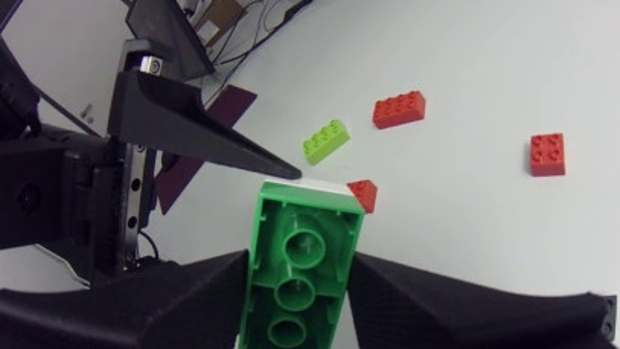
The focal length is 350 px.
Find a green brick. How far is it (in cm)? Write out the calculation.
Location: (323, 142)
Endpoints: (305, 156), (344, 127)
Size in pixels = sqrt((344 - 305)^2 + (156 - 127)^2) = 49 px
True size: about 6.5 cm
Depth = focal length * true size / size in pixels = 350 * 6.5 / 49 = 46.4 cm
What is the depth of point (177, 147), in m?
0.131
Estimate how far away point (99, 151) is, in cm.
14.8
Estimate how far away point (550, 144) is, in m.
0.238
